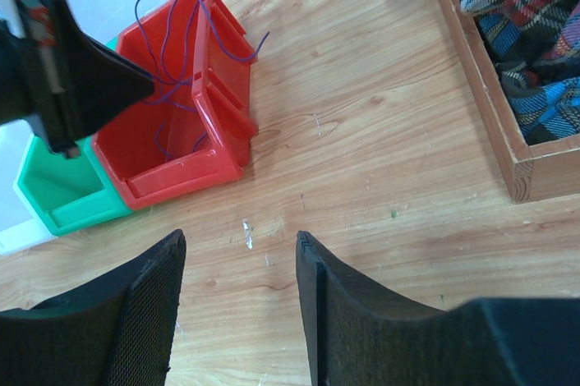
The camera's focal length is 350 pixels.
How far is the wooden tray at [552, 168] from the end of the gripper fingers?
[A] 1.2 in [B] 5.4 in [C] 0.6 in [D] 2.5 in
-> B
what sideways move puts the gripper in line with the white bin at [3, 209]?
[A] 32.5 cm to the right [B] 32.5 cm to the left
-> B
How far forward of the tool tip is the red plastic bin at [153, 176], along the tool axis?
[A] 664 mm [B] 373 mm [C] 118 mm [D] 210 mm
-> C
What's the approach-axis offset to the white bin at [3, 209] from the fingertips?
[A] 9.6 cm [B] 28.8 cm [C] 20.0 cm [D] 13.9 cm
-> C
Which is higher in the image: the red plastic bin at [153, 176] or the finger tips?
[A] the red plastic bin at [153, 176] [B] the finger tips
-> A
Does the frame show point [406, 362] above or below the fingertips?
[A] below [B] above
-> A
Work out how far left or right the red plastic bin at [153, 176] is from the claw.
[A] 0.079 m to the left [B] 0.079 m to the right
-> A
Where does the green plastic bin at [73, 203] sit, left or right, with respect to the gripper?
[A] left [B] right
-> A
